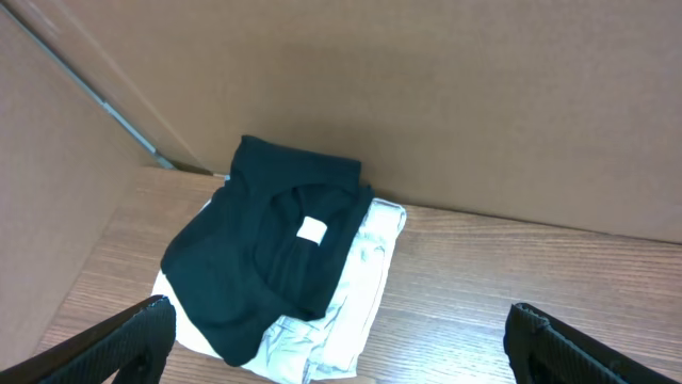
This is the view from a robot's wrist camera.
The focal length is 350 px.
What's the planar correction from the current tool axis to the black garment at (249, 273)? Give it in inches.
left by 3.9 in; down by 6.7 in

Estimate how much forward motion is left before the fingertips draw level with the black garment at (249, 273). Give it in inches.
about 8.9 in

